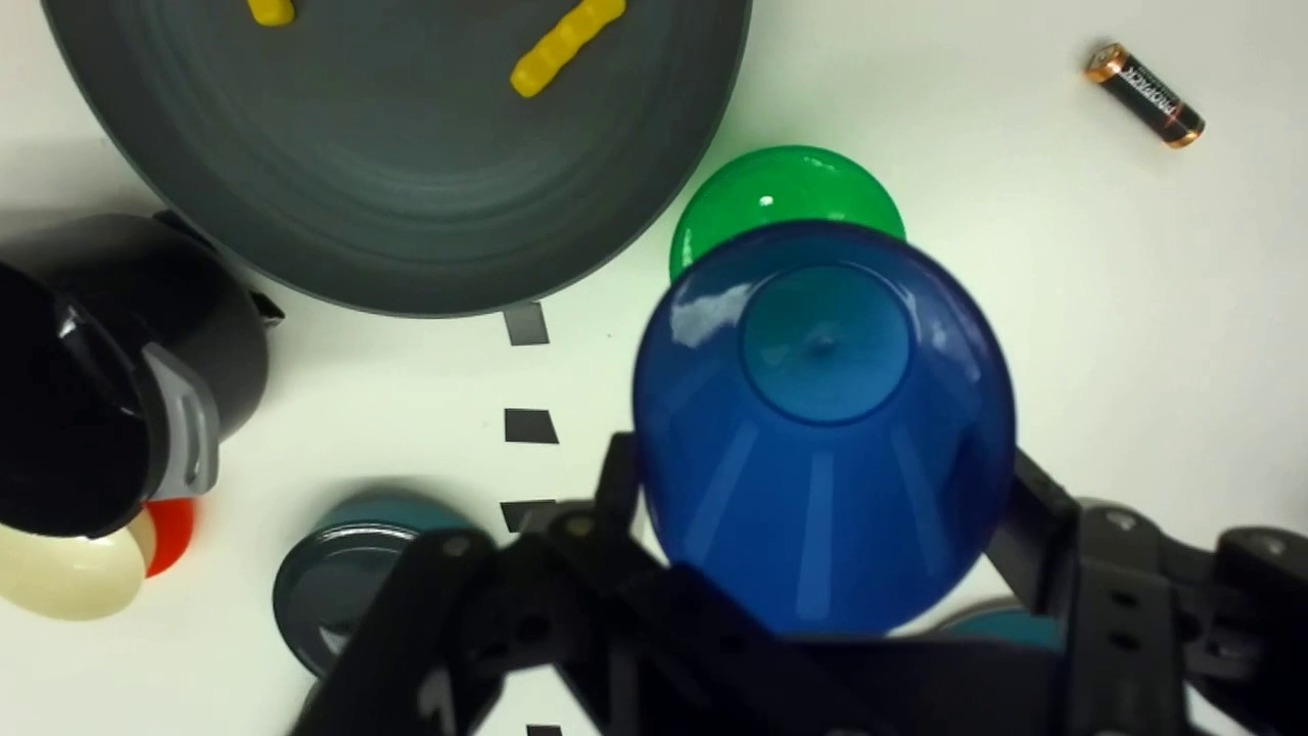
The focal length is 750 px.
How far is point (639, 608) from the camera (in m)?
0.092
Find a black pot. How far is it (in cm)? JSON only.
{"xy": [134, 343], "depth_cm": 25.7}
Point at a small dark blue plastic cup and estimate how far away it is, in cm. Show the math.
Position in the image: (829, 435)
Endpoints: (637, 431), (1014, 423)
Apparent size = √((1014 - 637)² + (431 - 423)²) = 377 px
True size ≈ 7.3 cm
Distance from the camera = focal length · true size / apparent size = 750 · 7.3 / 377 = 14.5 cm
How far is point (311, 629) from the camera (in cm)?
36.3
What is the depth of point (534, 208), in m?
0.309
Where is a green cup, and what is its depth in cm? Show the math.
Position in the image: (788, 182)
Endpoints: (679, 221), (881, 185)
Apparent size = √((881 - 679)² + (221 - 185)²) = 205 px
True size ≈ 7.2 cm
Distance from the camera = focal length · true size / apparent size = 750 · 7.2 / 205 = 26.3 cm
